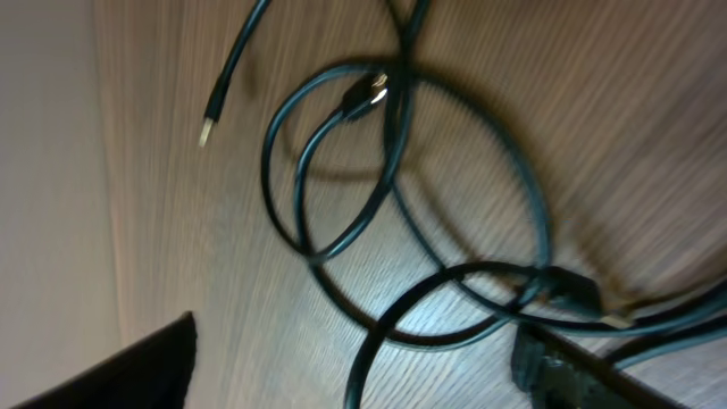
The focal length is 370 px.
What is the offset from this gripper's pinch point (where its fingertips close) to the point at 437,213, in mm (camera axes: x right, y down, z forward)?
(37, -30, 79)

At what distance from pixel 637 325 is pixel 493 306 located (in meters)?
0.05

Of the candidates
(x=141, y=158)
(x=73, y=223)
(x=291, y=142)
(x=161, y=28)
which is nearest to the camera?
(x=291, y=142)

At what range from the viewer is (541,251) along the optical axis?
15.0 cm

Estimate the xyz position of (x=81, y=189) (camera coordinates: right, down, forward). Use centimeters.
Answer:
(-29.8, -1.5, 39.0)

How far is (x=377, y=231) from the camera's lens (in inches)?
7.76

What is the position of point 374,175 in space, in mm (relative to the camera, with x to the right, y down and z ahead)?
(7, -14, 189)

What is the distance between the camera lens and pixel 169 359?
0.08 m

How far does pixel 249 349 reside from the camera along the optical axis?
0.31m

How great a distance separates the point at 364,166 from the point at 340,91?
0.130ft

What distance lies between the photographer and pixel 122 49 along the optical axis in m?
0.30

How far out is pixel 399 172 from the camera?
0.18 meters

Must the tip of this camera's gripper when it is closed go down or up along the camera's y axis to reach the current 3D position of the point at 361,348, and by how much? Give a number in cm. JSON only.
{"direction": "down", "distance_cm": 5.5}

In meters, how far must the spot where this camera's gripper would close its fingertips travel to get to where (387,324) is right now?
0.12

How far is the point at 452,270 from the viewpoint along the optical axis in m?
0.18

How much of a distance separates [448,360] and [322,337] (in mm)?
92

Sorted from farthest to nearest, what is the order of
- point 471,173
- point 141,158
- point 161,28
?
1. point 141,158
2. point 161,28
3. point 471,173

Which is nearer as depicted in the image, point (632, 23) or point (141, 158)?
point (632, 23)

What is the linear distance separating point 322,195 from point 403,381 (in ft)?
0.39

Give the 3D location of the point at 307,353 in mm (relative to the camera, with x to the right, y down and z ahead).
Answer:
(-38, 109, 266)

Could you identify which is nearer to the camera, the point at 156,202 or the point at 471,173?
the point at 471,173

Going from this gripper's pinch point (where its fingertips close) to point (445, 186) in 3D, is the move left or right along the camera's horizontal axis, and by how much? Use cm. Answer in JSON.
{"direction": "right", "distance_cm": 3.9}

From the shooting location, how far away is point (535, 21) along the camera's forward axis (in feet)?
0.43

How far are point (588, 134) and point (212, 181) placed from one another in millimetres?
241

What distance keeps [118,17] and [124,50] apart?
2.4cm

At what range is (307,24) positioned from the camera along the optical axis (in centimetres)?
18.8

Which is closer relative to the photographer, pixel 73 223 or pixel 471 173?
pixel 471 173
